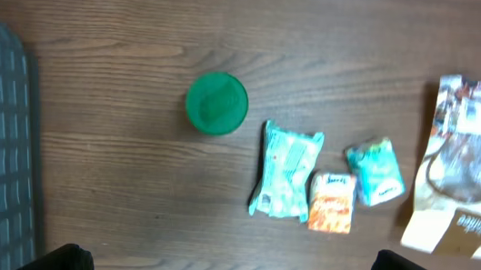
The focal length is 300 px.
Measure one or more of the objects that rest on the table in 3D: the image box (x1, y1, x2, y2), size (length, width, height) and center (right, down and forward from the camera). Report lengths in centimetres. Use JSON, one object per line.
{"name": "teal plastic wrapper", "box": [346, 137, 406, 206], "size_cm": [7.7, 5.6, 3.3], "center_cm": [17.0, 4.7, 38.6]}
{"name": "teal plastic wrapper", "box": [249, 120, 325, 223], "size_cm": [11.4, 7.4, 3.7], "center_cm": [5.7, 4.8, 37.8]}

